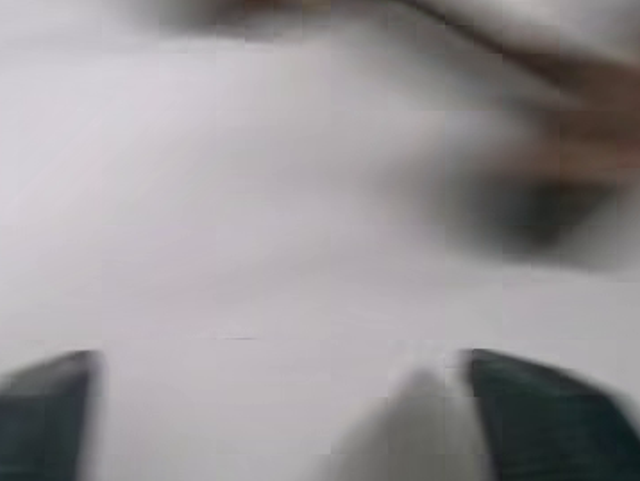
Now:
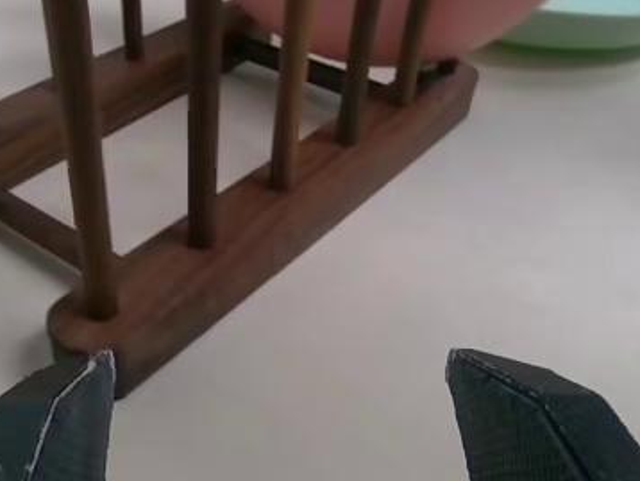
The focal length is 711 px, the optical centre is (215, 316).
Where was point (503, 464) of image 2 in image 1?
on the gripper
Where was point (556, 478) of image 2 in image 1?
on the gripper
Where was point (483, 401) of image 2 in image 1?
on the gripper
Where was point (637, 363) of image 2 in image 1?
out of view
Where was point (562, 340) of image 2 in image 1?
out of view
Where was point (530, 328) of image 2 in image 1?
out of view
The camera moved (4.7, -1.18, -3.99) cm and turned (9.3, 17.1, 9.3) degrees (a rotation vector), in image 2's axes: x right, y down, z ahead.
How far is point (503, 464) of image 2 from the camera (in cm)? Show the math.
In image 1: it moves with the camera, so can't triangulate
Estimated depth ≈ 8.6 cm
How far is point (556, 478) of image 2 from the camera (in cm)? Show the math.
In image 1: it moves with the camera, so can't triangulate
Estimated depth ≈ 7.2 cm
